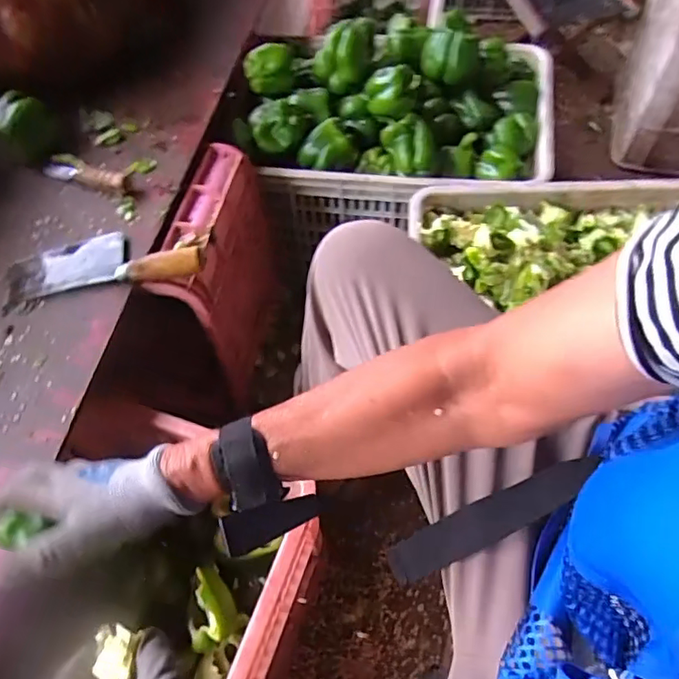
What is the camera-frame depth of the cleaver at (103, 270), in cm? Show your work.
Edge pixels: (7, 281), (204, 244)
Actual size across the view ~ 24.4 cm
Size in the image = sqrt((204 - 7)**2 + (281 - 244)**2) = 200 px
Focal length ~ 540 px
Depth = focal length * actual size / size in the image = 540 * 24.4 / 200 = 65.9 cm
